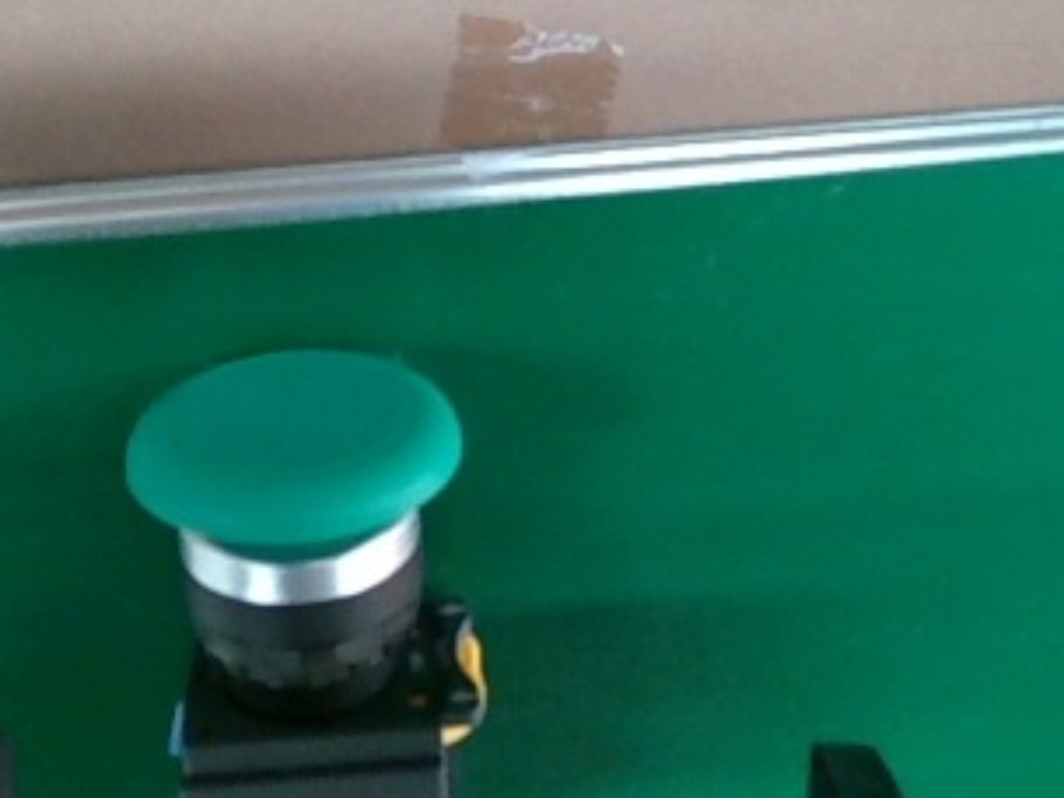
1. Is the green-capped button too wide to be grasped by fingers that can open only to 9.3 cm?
No.
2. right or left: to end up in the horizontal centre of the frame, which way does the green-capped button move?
Right.
